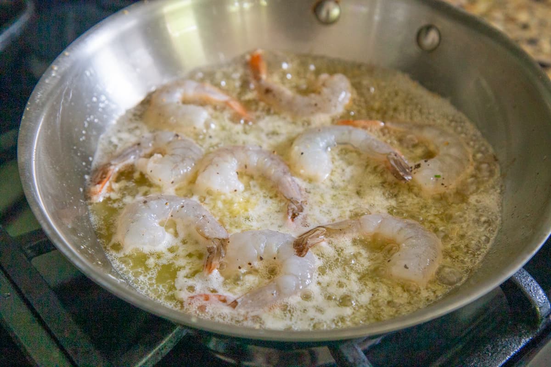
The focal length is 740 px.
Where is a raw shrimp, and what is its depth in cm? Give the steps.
Position in the image: (391, 228)
Edges: (300, 236), (441, 254)
Apparent size = √((441 - 300)² + (254 - 236)²) = 142 px
True size ≈ 7.0 cm
Distance from the camera = focal length × true size / apparent size = 740 × 7.0 / 142 = 36.5 cm
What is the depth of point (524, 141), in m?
0.403
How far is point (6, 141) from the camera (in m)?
0.425
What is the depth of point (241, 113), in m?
0.443
